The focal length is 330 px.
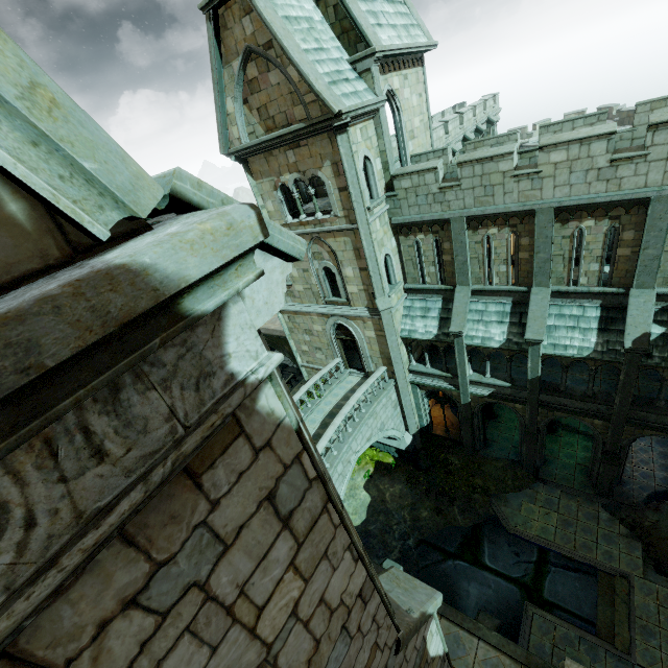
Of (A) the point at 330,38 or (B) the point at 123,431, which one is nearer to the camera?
(B) the point at 123,431

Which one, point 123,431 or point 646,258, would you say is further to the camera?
point 646,258

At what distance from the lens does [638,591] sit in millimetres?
13836

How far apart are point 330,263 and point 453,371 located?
29.1 ft

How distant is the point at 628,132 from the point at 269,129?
13.9m

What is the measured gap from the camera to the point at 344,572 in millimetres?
2973

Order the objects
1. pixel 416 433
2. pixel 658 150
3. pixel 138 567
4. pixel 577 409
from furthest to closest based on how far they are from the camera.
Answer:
pixel 416 433 > pixel 577 409 > pixel 658 150 > pixel 138 567

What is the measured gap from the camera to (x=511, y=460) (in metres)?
19.6

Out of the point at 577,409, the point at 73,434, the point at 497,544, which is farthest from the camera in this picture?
the point at 497,544

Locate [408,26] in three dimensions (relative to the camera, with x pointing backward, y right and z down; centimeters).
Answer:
(-1539, 344, -1416)

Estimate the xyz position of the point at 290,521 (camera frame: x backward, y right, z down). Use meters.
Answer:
(-2.29, -0.30, 1.29)

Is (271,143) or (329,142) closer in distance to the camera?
(329,142)

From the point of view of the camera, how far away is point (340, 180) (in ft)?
45.1

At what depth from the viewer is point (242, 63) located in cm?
1275

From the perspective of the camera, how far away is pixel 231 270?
132 cm

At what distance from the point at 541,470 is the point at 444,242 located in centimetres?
1388

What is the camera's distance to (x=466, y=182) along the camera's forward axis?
43.9ft

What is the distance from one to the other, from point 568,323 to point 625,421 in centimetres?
487

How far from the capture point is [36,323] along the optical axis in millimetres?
810

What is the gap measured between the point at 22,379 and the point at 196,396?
1.96 ft

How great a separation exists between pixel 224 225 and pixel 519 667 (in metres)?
13.0

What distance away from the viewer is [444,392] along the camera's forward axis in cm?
1950

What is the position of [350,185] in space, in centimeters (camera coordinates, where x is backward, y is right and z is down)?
(-1345, 65, -599)
